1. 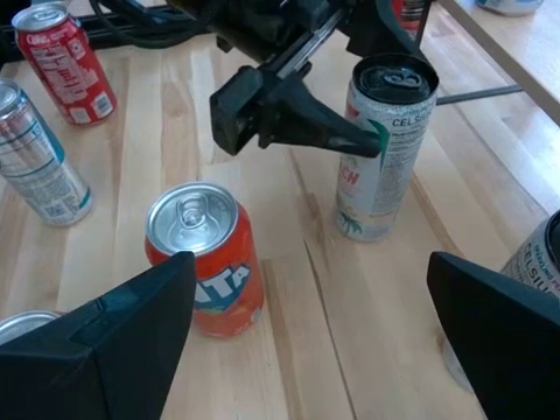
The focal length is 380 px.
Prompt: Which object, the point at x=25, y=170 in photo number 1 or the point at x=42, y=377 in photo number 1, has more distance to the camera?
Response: point at x=25, y=170 in photo number 1

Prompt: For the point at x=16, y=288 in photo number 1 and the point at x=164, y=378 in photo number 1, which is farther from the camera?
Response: point at x=16, y=288 in photo number 1

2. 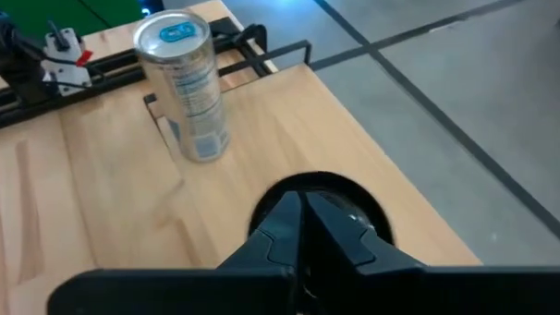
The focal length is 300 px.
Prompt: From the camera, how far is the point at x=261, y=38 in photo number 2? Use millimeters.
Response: 626

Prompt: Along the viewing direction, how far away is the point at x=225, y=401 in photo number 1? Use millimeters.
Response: 273

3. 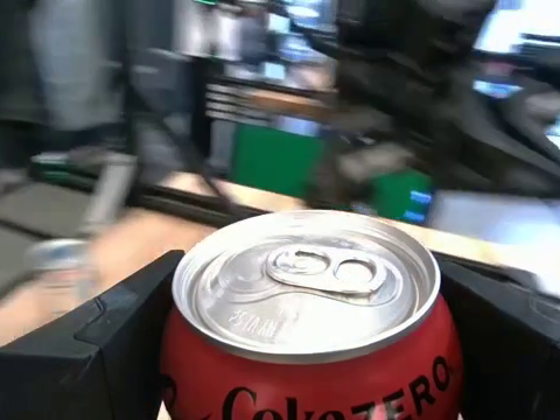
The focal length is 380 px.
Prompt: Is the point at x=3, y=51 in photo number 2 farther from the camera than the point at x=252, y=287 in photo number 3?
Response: yes

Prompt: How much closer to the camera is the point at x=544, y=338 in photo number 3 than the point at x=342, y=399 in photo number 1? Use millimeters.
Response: 208

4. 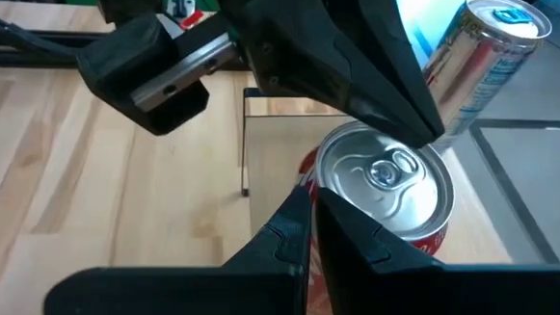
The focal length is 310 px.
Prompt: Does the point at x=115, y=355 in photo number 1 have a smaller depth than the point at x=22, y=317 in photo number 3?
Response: yes

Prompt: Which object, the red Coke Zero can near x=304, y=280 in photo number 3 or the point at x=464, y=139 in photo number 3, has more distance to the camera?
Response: point at x=464, y=139 in photo number 3

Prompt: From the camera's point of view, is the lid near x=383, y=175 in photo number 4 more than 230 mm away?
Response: no

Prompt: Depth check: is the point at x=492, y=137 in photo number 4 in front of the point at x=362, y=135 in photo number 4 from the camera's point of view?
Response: no

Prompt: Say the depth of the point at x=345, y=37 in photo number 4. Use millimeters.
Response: 115

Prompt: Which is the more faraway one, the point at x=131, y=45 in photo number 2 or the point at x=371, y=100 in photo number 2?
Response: point at x=371, y=100 in photo number 2

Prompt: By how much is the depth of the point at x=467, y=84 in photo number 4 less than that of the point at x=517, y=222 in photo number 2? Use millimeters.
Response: 1114

